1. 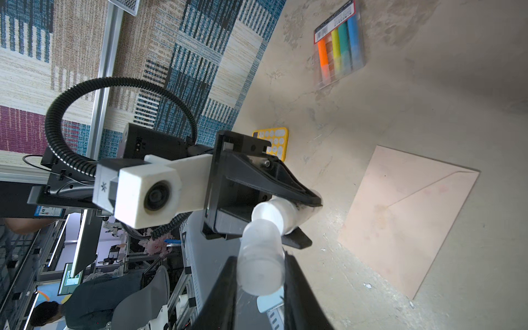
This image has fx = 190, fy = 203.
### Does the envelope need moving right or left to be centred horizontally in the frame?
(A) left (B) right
A

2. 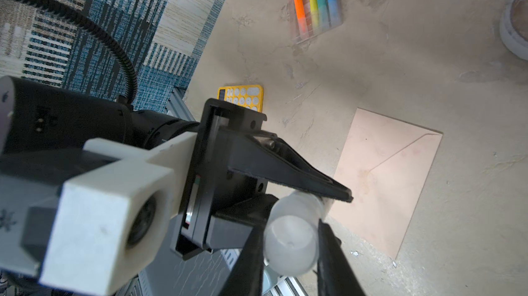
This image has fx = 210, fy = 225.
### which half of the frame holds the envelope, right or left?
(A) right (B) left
A

